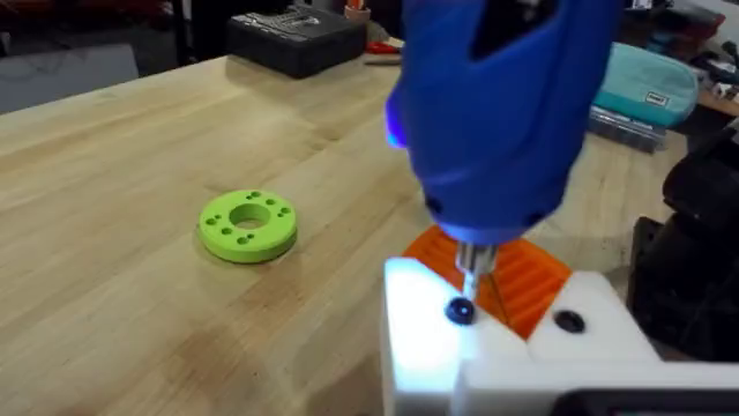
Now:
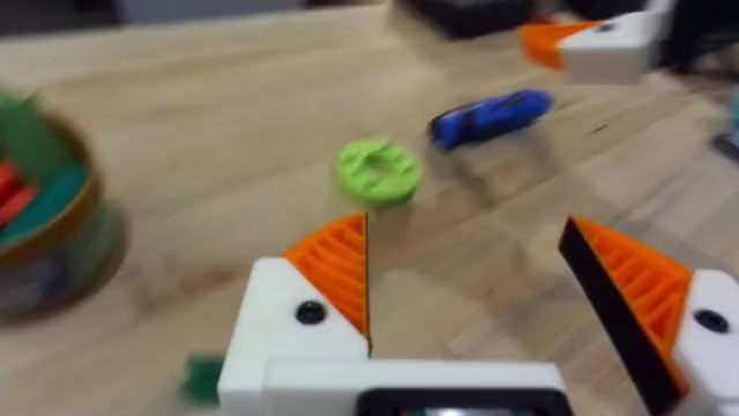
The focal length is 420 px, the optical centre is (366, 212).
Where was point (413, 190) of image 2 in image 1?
[296, 230]
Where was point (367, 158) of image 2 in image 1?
[235, 211]
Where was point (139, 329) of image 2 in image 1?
out of view
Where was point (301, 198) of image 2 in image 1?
[165, 278]
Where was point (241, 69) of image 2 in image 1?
[60, 155]
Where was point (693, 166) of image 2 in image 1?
hidden
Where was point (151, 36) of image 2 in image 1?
out of view
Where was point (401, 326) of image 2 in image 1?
[321, 386]
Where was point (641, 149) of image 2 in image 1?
hidden
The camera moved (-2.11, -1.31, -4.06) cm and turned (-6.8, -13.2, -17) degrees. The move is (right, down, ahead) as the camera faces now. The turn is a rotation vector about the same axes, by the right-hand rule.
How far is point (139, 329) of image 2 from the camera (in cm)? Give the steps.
Match in image 1: out of view, so can't triangulate
Depth by eye ≈ 30.9 cm
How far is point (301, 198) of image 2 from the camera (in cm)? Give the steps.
Match in image 1: (165, 278)
Lens distortion: small
Without the rotation = (165, 278) rotated by (6.8, 13.2, 17) degrees = (271, 182)
Shift in x = 271 - 301 = -30 px
Pixels from centre = 271 - 366 = -95 px
Depth = (focal length · move right - pixels from centre · move ahead) / shift = (420 · (-2.11) - (-95) · (-4.06)) / (-30) = (-886.2 - 385.7) / (-30) = -1271.9 / (-30) = 42.4 cm
